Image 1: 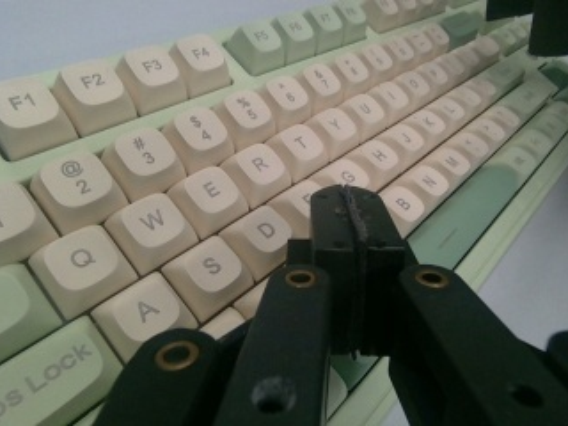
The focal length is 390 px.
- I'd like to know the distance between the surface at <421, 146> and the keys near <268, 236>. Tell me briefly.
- Around 3 in.
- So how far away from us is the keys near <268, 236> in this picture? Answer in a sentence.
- I'd say 4 in.
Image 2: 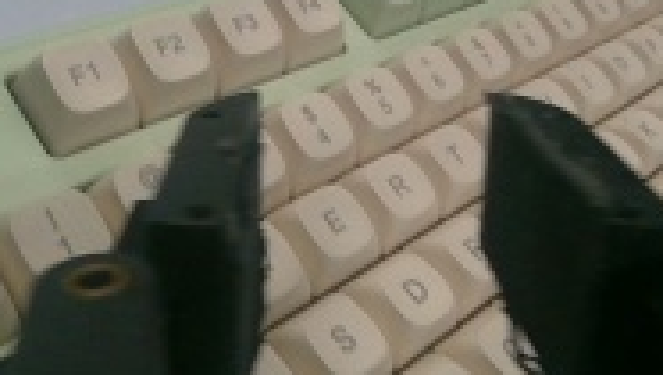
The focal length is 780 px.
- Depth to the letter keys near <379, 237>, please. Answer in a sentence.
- It's roughly 6 in from the lens.
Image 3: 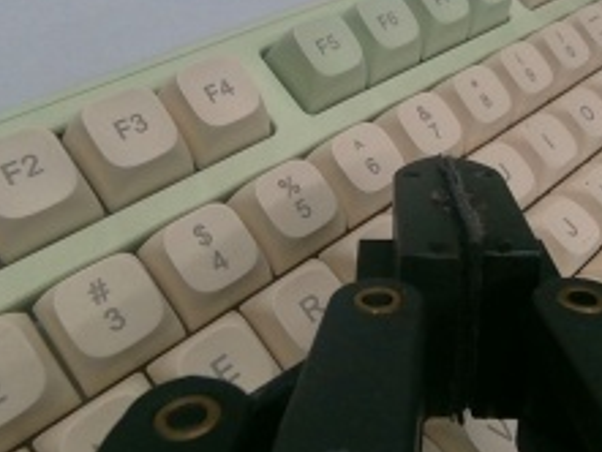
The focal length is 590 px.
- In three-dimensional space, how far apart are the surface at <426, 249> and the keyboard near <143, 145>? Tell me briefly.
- Around 2 in.
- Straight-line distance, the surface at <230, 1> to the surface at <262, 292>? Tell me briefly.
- Best guess: 4 in.
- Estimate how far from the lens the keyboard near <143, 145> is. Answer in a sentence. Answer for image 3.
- The camera is 4 in from the keyboard near <143, 145>.
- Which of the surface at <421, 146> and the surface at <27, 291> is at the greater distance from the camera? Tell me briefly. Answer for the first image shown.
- Looks like the surface at <421, 146>.
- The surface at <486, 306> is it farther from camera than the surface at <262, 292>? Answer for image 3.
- No.
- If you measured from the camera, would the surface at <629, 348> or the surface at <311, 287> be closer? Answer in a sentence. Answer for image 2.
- The surface at <629, 348> is closer to the camera.
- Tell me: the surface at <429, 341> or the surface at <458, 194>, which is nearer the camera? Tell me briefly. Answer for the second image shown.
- The surface at <429, 341>.
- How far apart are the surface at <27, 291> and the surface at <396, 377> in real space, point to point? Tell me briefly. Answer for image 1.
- Roughly 3 in.
